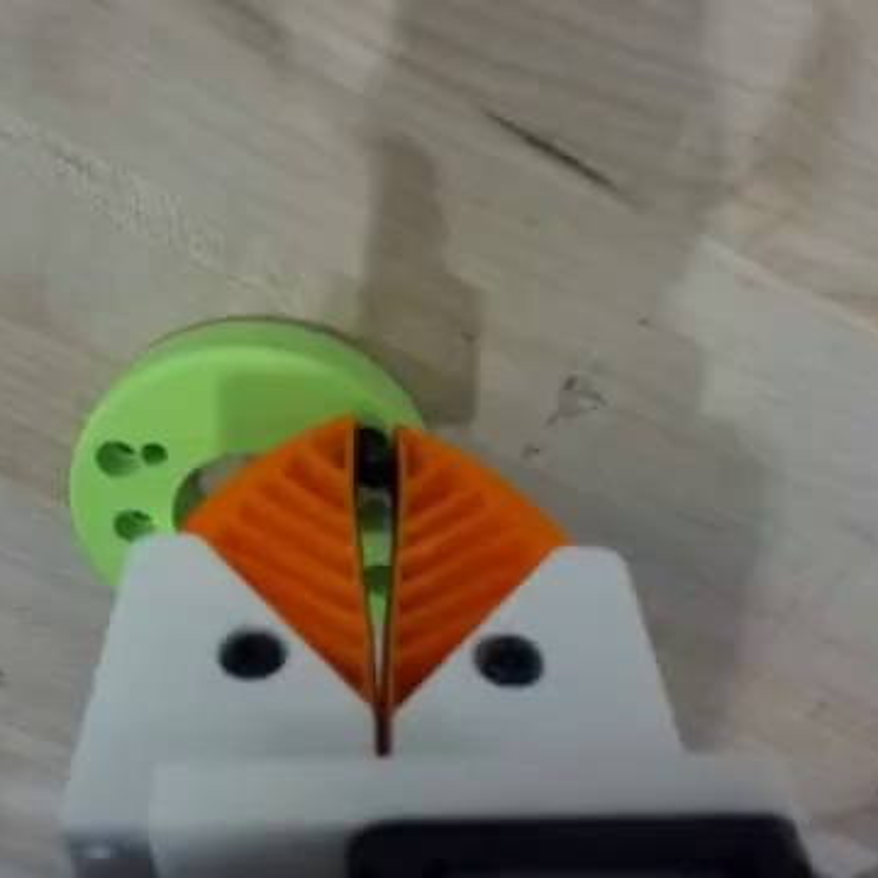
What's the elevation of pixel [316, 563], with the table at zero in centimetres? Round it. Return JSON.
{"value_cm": 8}
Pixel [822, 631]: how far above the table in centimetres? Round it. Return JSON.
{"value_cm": 0}
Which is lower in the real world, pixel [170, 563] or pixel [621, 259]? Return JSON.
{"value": "pixel [621, 259]"}
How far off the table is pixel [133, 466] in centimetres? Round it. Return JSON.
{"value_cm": 2}
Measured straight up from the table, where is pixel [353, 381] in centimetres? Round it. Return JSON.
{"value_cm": 2}
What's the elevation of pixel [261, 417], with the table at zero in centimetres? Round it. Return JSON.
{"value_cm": 2}
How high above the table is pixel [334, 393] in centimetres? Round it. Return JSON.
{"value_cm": 2}
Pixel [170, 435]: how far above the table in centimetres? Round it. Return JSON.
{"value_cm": 2}
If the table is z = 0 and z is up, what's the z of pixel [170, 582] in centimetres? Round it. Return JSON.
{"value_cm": 9}
